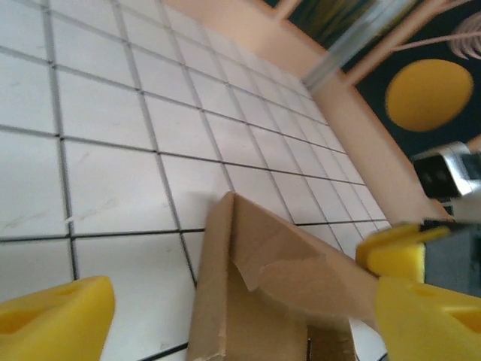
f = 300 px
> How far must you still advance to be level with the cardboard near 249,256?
Around 13.4 centimeters forward.
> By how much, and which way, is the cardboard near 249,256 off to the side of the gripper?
Approximately 0.7 centimeters to the right.
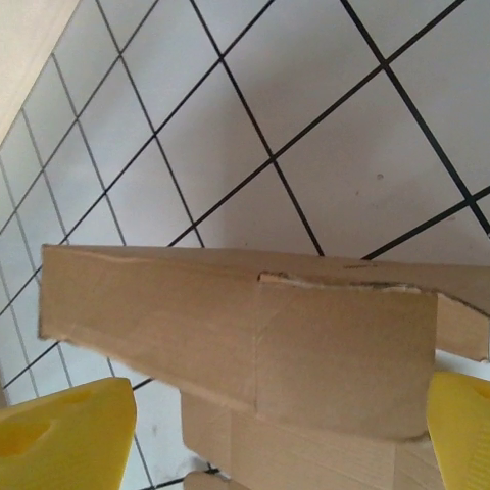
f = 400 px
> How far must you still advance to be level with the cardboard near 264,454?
Around 14.6 centimeters forward.
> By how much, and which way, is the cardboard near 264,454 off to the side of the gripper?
Approximately 0.7 centimeters to the left.
